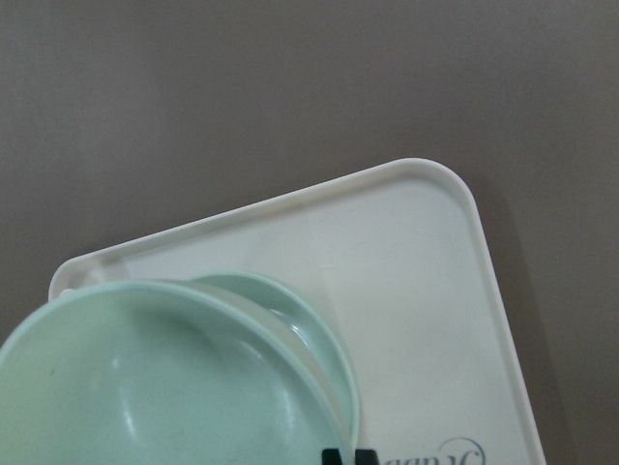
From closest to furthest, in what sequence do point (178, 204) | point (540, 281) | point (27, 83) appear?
point (540, 281), point (178, 204), point (27, 83)

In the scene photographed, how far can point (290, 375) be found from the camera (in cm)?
19.3

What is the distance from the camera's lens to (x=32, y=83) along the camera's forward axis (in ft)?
1.125

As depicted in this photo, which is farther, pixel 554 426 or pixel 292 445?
pixel 554 426

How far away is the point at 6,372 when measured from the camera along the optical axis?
0.577 feet

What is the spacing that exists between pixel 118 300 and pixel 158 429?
2.30 inches

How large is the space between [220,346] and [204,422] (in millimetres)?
33

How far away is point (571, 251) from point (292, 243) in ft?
0.500

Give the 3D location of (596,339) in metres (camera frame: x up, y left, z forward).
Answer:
(-0.055, -0.145, 0.226)

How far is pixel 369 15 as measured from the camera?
0.257 metres

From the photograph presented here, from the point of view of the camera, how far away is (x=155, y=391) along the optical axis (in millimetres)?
193

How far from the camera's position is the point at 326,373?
26.3 centimetres

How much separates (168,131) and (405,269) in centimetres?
18.2

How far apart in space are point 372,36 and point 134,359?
21.1 centimetres

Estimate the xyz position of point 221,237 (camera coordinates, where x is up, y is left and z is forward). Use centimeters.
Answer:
(-0.4, 5.8, 29.3)

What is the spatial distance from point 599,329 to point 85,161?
13.53 inches

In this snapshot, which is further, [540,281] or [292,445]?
[540,281]

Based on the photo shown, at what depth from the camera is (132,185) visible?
0.316 m

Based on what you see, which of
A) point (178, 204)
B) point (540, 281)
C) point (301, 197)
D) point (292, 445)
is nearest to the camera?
point (292, 445)

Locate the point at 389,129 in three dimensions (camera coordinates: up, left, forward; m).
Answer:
(0.058, -0.045, 0.256)

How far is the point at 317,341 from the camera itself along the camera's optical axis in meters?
0.268

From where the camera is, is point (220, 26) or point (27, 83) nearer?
point (220, 26)

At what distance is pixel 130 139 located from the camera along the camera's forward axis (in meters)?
0.315
